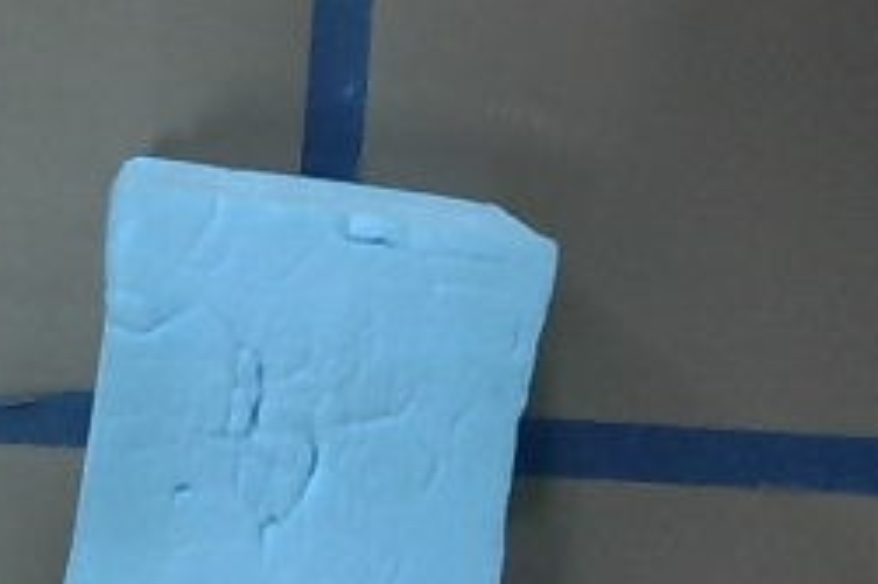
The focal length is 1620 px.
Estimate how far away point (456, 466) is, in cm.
21.0
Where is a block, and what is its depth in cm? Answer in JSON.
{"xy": [320, 340], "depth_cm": 21.0}
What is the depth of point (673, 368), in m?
0.27
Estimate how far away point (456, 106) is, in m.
0.27
